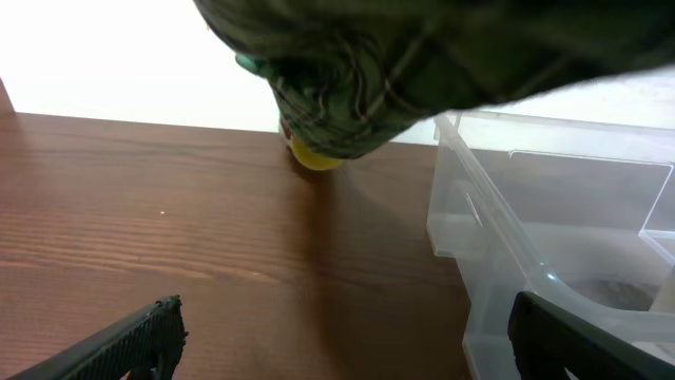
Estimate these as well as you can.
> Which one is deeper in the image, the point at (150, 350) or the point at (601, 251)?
the point at (601, 251)
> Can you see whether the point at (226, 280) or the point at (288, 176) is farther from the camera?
the point at (288, 176)
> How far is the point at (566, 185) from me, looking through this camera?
393 millimeters
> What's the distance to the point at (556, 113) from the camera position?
572 millimeters
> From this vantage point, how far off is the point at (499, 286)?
230 millimeters
